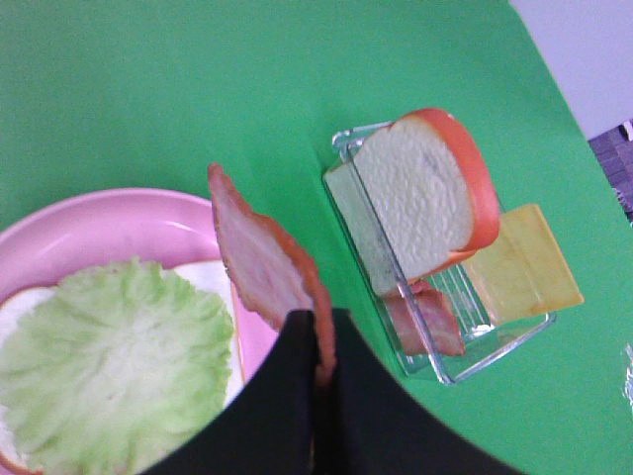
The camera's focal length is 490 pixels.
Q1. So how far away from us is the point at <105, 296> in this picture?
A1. That's 266 mm.

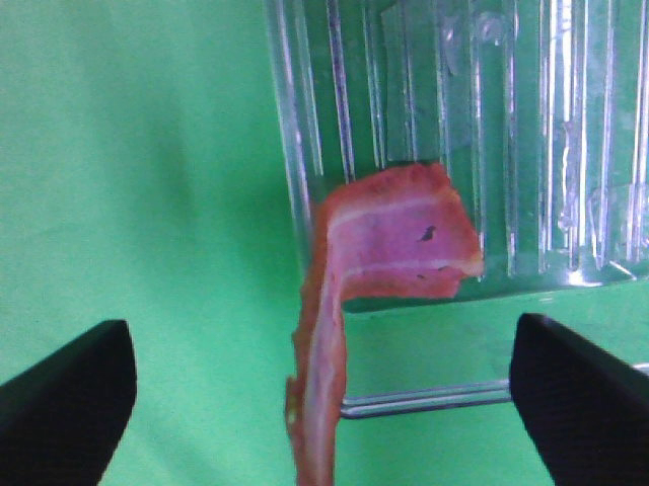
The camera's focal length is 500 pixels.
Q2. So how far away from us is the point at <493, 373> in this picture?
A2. That's 195 mm.

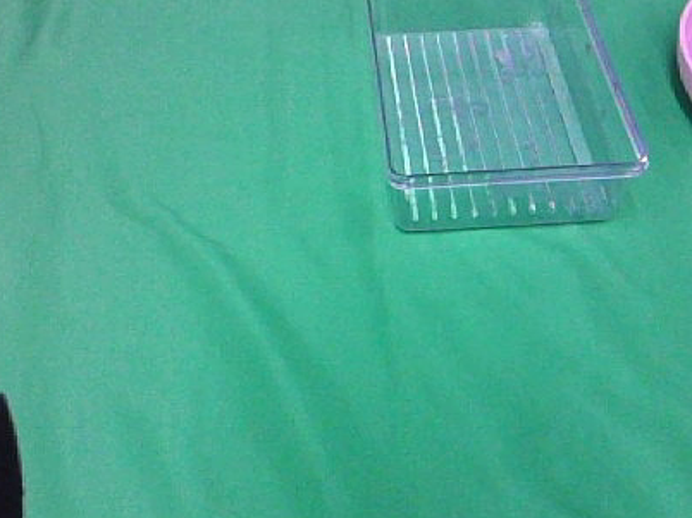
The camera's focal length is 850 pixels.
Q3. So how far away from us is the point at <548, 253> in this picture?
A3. That's 452 mm.

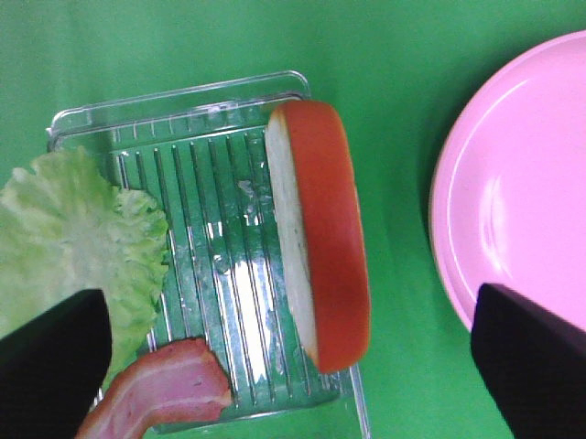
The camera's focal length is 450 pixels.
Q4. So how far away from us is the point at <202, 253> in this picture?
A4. That's 274 mm.

